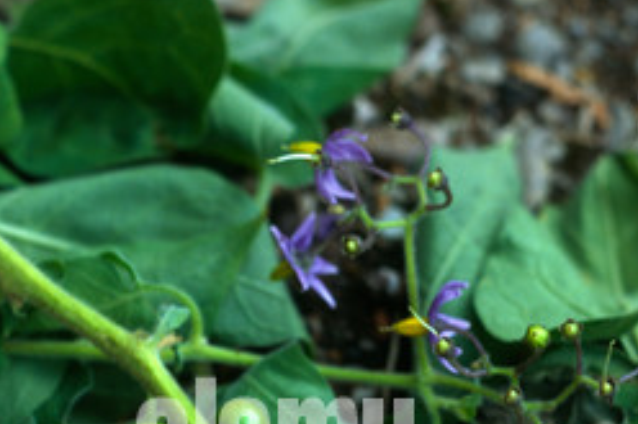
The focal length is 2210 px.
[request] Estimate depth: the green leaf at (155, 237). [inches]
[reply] 13.5 inches.
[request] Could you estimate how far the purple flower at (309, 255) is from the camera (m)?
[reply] 0.318 meters.
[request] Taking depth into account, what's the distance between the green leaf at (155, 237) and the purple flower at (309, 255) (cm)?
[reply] 3.5 centimeters.
